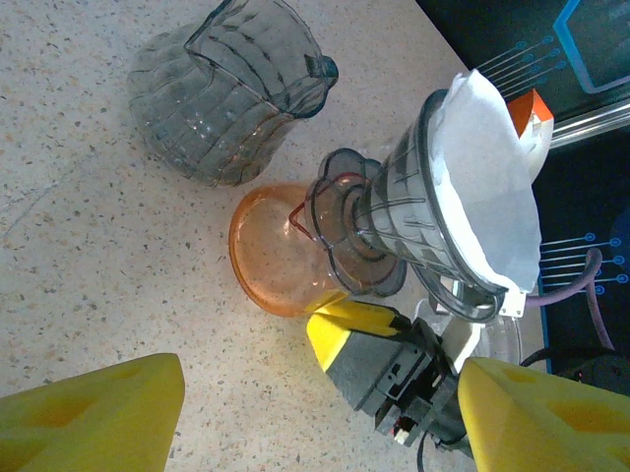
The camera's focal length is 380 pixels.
The spot at (464, 278) is how far from the white paper coffee filter at (492, 168)? [inches]
~3 inches.
how far away is the spot at (605, 147) from the spot at (228, 412)
[inches]
~37 inches.
Which one is more distant from the lens: the white paper coffee filter at (492, 168) or the spot at (595, 113)?
The spot at (595, 113).
What's the spatial distance between the spot at (0, 248) and the spot at (595, 113)? [inches]
~40 inches.
Determine whether the spot at (605, 147) or the spot at (0, 248) is closer to the camera.
The spot at (0, 248).
